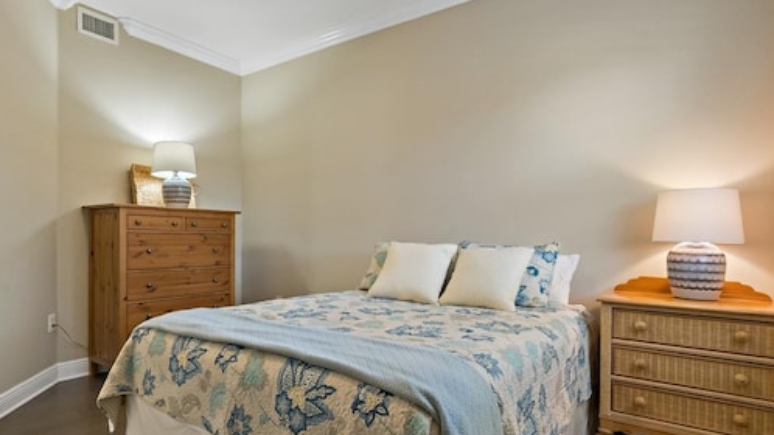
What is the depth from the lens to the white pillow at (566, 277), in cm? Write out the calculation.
Edge pixels: (569, 254), (555, 306)
True size across the view ≈ 29.8 cm
Size in pixels = √((569 - 555)² + (306 - 254)²) = 54 px
Focal length ≈ 440 px
Distance from the camera = focal length · true size / size in pixels = 440 · 29.8 / 54 = 242.8 cm
